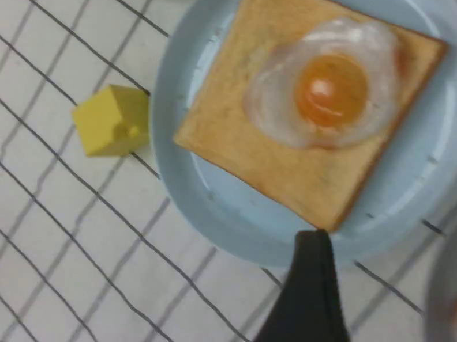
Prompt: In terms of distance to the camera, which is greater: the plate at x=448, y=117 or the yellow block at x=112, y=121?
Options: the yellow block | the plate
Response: the yellow block

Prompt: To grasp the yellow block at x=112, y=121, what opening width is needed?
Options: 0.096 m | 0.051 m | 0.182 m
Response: 0.051 m

